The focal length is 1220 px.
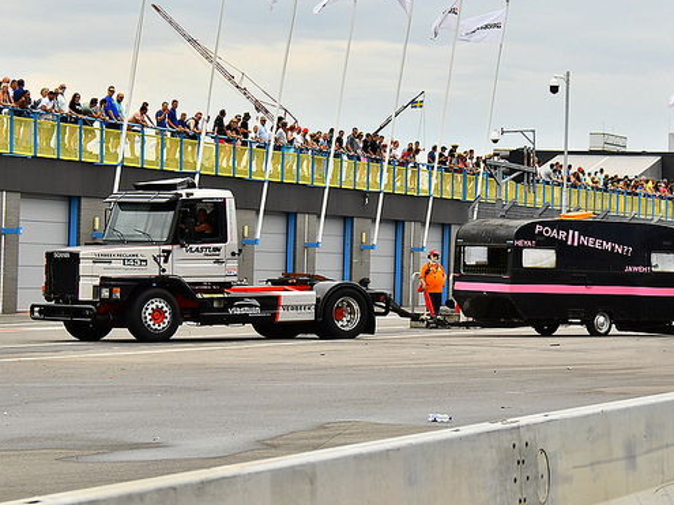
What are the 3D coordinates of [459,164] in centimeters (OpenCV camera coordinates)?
(510, -369, 5069)

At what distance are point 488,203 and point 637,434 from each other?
45.2 m

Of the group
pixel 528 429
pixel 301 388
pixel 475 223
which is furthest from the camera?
pixel 475 223

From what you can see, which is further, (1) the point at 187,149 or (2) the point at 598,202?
(2) the point at 598,202

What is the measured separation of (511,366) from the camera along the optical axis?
18.4m

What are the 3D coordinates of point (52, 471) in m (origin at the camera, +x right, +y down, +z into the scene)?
(-2.00, 1.54, 8.65)

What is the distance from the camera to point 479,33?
150 feet

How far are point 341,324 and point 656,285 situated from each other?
9.36 meters

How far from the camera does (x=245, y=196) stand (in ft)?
135

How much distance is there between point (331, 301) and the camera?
23.6 m

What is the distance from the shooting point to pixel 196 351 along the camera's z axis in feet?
65.4

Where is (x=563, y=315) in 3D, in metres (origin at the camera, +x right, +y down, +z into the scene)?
(5.23, 1.45, 28.15)

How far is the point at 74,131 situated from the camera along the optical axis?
34.9 meters

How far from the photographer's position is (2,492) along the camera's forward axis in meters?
7.84

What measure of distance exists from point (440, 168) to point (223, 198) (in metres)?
27.8

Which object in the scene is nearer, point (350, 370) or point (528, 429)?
point (528, 429)

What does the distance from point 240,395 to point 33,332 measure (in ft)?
41.5

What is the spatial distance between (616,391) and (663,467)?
24.3 ft

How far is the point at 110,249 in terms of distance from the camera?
21.5 metres

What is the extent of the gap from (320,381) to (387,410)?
302 cm

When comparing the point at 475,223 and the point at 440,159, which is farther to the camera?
the point at 440,159

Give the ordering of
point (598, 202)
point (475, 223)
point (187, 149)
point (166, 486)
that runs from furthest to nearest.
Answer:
point (598, 202) → point (187, 149) → point (475, 223) → point (166, 486)

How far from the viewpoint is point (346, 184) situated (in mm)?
45013
